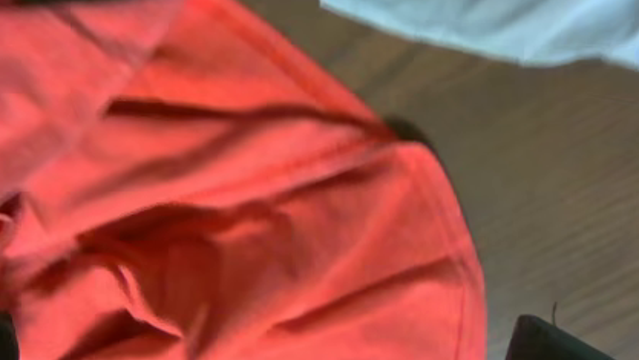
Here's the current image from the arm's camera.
Quick check: how far is the spot at pixel (530, 270) from the spot at pixel (108, 273)?
A. 875 millimeters B. 428 millimeters C. 209 millimeters
-> C
Tell me how far into the scene the spot at pixel (442, 311) sits, measured from the camera.
A. 263 millimeters B. 375 millimeters
-> A
Distance from the spot at pixel (247, 253) to the spot at pixel (373, 221)?
A. 39 millimeters B. 65 millimeters
-> B
At what distance from the camera does the spot at pixel (108, 273) appear?
A. 334 millimeters B. 211 millimeters
-> B
I want to know how far the spot at pixel (290, 111) is from the camera.
A. 882 millimeters B. 472 millimeters C. 1651 millimeters D. 252 millimeters
-> D
How far does the camera sit from the spot at pixel (530, 270)?
A. 562 millimeters B. 269 millimeters C. 61 millimeters D. 128 millimeters
-> B
What's the distance to the spot at pixel (247, 253) from the camera position?
A. 242 millimeters B. 145 millimeters
-> A
Is it more than 600 millimeters from the camera to the spot at pixel (553, 202)?
A. No B. Yes
-> A
